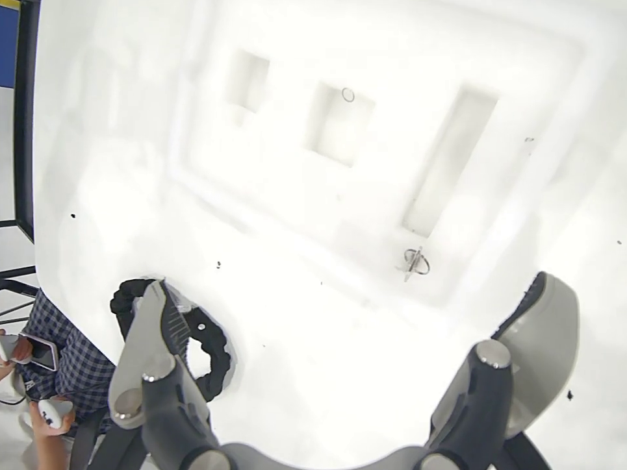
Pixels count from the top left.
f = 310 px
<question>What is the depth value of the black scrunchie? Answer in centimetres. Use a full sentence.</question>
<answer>Looking through the camera, the black scrunchie is about 35.7 centimetres away.</answer>
